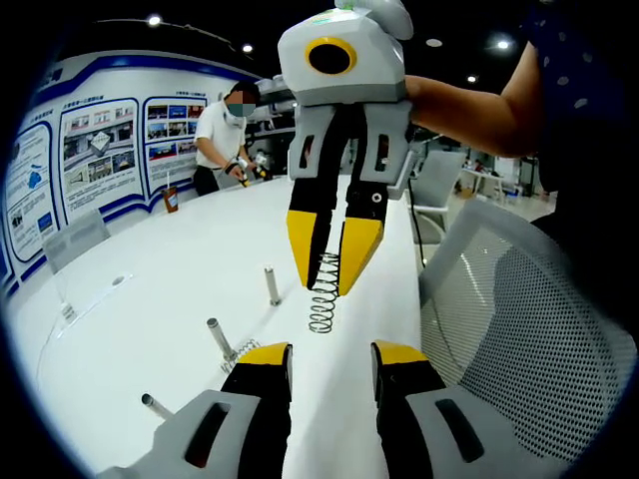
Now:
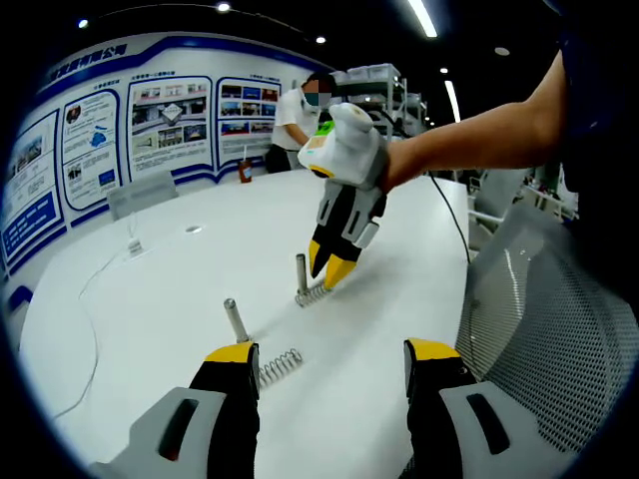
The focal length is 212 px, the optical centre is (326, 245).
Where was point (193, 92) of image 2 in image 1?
[120, 117]
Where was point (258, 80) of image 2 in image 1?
[184, 97]
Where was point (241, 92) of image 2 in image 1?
[167, 111]
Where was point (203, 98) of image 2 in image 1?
[129, 122]
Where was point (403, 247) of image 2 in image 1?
hidden
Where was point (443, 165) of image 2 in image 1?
moved
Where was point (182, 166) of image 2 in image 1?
[113, 199]
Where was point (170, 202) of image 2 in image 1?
[100, 245]
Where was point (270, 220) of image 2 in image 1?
[191, 258]
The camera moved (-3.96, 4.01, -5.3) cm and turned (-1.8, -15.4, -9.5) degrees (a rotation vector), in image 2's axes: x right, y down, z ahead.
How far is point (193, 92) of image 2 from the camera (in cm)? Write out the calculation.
Match in image 1: (120, 117)
Lens distortion: too large to triangulate
Depth by eye ≈ 140.3 cm
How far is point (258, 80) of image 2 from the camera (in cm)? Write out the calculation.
Match in image 1: (184, 97)
Lens distortion: too large to triangulate
Depth by eye ≈ 192.5 cm
